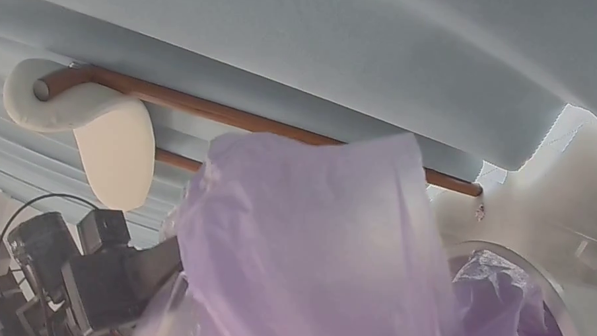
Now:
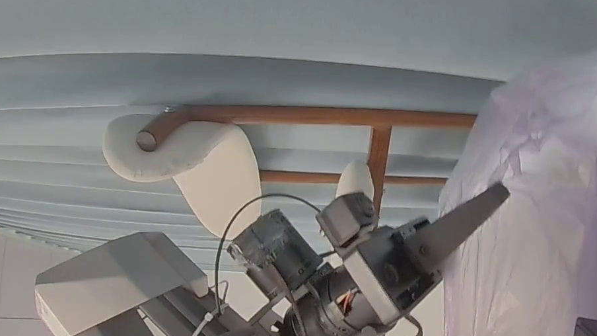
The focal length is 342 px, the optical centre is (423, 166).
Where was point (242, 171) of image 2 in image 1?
[135, 144]
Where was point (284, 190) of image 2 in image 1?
[177, 173]
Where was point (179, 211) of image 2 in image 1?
[69, 163]
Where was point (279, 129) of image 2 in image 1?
[179, 113]
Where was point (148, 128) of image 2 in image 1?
[47, 78]
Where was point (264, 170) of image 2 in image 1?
[161, 150]
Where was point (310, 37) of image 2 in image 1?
[208, 35]
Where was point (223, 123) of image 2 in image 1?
[122, 92]
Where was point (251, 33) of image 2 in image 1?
[156, 16]
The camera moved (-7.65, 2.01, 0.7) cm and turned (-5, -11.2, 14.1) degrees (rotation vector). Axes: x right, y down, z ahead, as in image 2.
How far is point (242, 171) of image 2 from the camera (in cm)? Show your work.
In image 1: (135, 144)
Lens distortion: too large to triangulate
Depth by eye ≈ 60.5 cm
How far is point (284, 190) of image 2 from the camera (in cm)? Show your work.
In image 1: (177, 173)
Lens distortion: too large to triangulate
Depth by eye ≈ 76.4 cm
